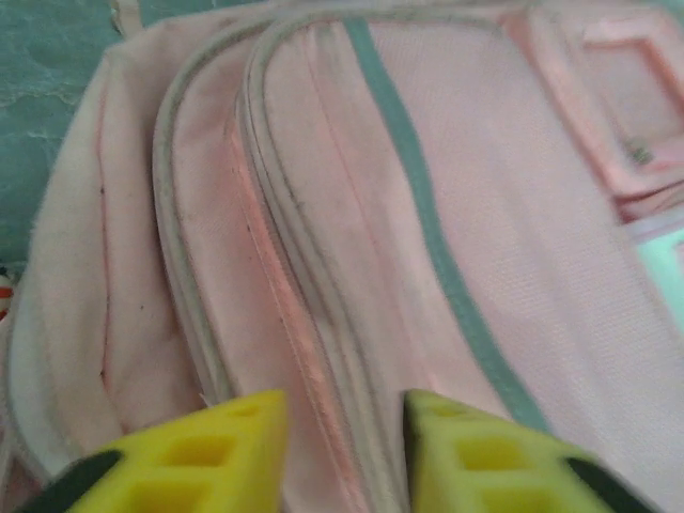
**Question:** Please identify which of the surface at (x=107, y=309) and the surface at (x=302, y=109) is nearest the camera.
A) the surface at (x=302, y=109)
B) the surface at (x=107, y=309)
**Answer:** B) the surface at (x=107, y=309)

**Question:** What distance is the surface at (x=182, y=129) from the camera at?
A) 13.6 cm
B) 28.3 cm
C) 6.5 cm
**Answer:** A) 13.6 cm

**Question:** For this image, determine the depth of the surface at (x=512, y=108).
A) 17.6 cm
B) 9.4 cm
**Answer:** A) 17.6 cm

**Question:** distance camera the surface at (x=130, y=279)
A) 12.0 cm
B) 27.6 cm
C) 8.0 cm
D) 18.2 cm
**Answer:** A) 12.0 cm

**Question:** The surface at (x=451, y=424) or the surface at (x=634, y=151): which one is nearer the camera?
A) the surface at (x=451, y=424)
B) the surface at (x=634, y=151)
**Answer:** A) the surface at (x=451, y=424)

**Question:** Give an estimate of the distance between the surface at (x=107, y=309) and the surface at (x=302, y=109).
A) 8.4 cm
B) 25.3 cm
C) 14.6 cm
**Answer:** A) 8.4 cm

